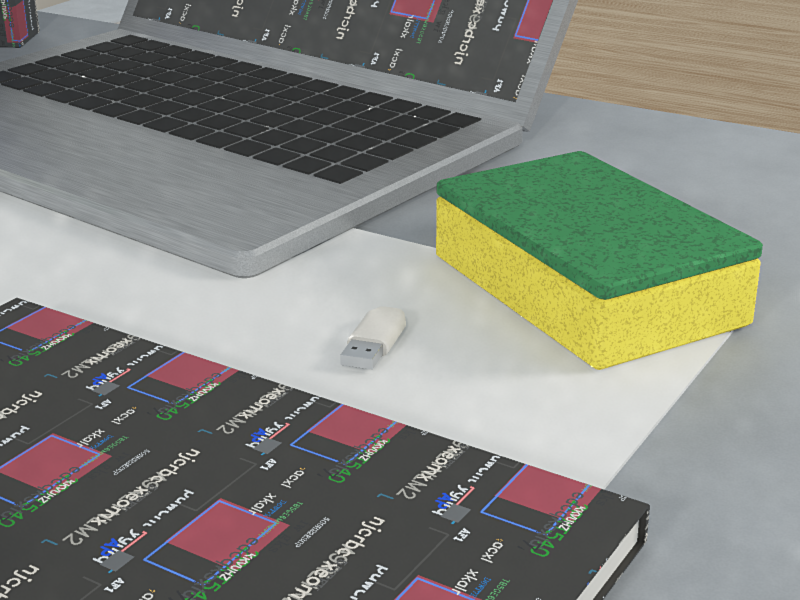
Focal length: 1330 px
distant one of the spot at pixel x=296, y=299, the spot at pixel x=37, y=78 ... The spot at pixel x=37, y=78.
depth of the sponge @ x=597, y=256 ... 473 millimetres.
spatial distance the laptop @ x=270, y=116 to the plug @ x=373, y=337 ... 236 millimetres.
